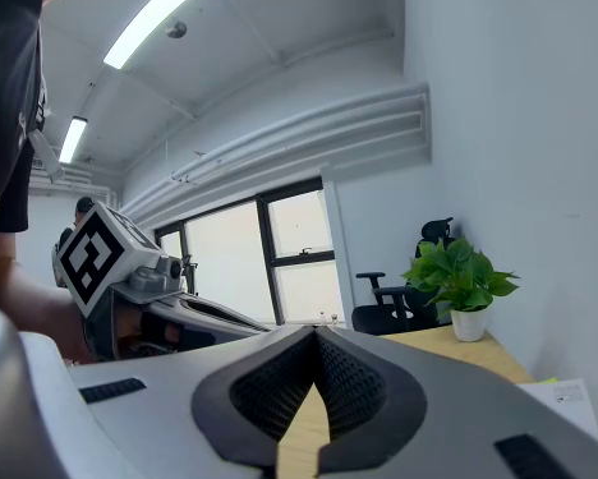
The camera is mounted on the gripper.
The distance from the camera to pixel (323, 120) is 4.6 ft.
The camera's distance to pixel (257, 197) comes out to 8.0 ft.
Between pixel (152, 300) and pixel (260, 273), the one that lies farther from the camera is pixel (260, 273).
As the crow flies, pixel (257, 197) to pixel (260, 273) is 3.3 ft.
Pixel (155, 123) sits 8.1 ft from the camera.
The distance from pixel (231, 259) to pixel (323, 120) is 7.0 ft.
